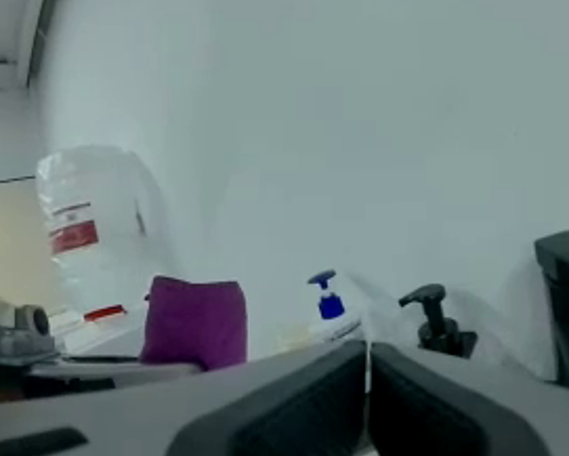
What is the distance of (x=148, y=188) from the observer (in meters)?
0.857

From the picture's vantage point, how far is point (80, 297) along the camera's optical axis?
0.826 meters

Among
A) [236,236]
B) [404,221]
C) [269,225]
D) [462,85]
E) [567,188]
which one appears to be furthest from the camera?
[236,236]

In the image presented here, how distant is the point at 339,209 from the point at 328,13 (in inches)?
10.39

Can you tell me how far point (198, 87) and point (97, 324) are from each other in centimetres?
66.7

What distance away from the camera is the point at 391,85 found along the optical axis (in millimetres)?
325

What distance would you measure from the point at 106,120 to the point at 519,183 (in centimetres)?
120.2

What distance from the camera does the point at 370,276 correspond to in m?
0.415

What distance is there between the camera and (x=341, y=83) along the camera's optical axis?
37.1 centimetres

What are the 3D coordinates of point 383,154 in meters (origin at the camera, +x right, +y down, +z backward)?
(0.116, -0.087, -0.356)

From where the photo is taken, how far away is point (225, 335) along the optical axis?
21.5cm

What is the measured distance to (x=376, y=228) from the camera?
38.9 centimetres

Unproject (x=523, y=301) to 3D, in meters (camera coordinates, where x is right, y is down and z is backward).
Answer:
(0.251, 0.088, -0.279)

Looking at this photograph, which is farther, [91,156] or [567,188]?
[91,156]

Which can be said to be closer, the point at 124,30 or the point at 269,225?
the point at 269,225

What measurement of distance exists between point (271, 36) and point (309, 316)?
0.444 metres

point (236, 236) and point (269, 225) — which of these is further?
point (236, 236)

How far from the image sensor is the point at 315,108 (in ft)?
1.340

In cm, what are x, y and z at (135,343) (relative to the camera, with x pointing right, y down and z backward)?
(-38.6, 29.6, -80.3)

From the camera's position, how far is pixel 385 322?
417 millimetres

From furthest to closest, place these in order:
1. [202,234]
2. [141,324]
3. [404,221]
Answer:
1. [141,324]
2. [202,234]
3. [404,221]

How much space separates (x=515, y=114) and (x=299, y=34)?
1.010 feet

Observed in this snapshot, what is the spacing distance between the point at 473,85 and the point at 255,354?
63.6cm
